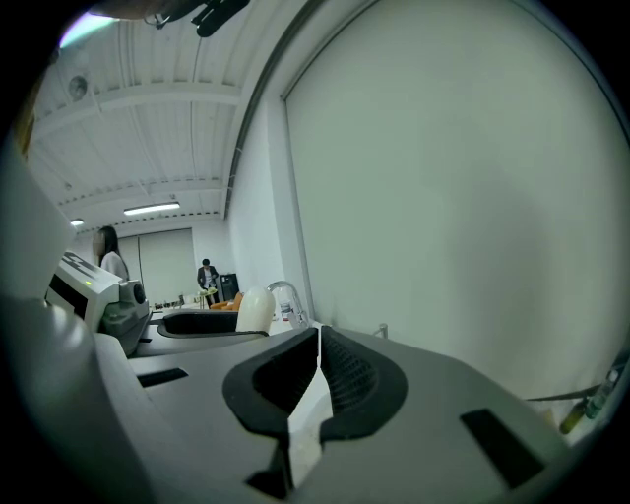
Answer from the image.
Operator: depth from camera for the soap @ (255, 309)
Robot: Its depth is about 132 mm.
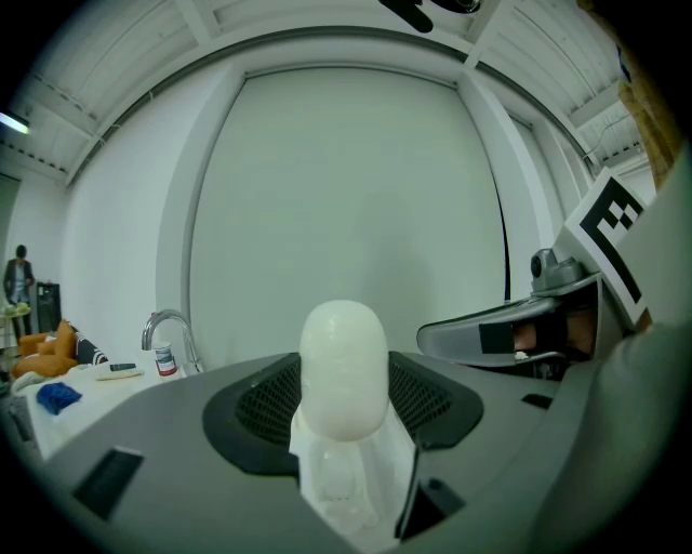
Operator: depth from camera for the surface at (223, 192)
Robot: Its depth is about 611 mm.
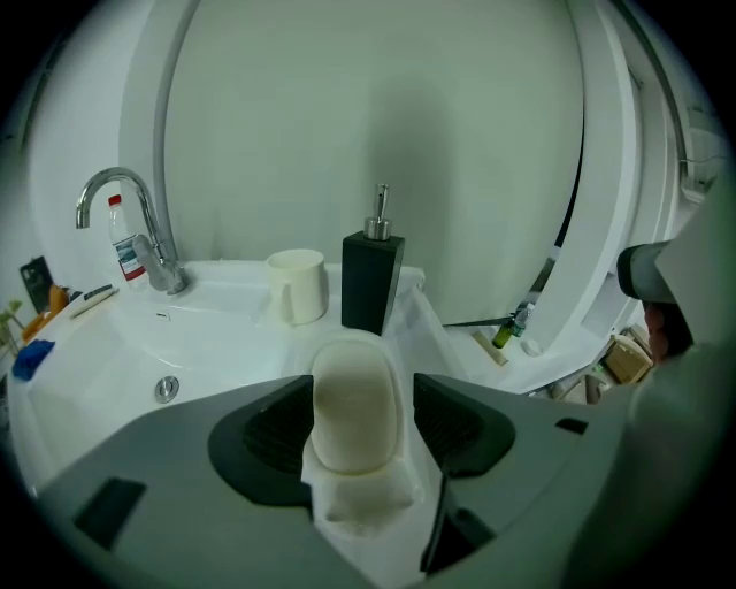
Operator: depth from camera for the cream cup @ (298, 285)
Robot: Its depth is about 230 mm.
